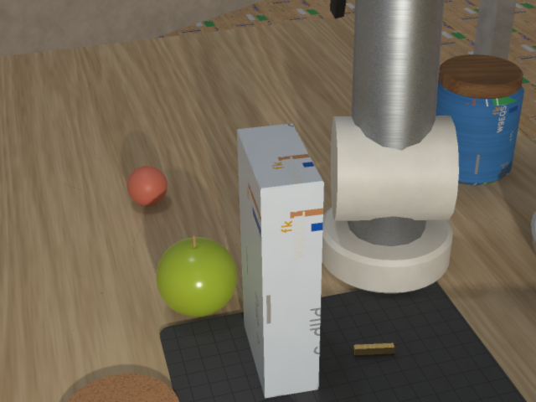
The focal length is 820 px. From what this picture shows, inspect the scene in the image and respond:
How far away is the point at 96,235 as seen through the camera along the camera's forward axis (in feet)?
2.559

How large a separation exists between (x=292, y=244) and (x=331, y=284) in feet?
0.637

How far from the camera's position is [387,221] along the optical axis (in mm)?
682

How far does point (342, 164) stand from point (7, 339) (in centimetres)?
30.4

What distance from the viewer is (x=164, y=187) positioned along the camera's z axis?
811mm

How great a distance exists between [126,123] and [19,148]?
128mm

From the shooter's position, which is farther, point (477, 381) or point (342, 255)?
point (342, 255)

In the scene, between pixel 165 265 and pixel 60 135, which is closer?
pixel 165 265

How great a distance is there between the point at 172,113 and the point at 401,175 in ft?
1.410

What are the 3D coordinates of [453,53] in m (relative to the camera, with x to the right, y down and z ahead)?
(0.755, -0.602, 3.318)

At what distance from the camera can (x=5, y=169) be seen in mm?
892

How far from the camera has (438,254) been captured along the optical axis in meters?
0.689

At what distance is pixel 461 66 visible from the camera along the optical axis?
2.723ft

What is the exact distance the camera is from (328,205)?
82.0cm

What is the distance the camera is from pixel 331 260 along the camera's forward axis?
0.708 m

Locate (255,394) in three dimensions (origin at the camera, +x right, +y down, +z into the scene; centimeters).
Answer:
(-0.9, 14.2, 59.8)

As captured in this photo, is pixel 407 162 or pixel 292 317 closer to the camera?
pixel 292 317
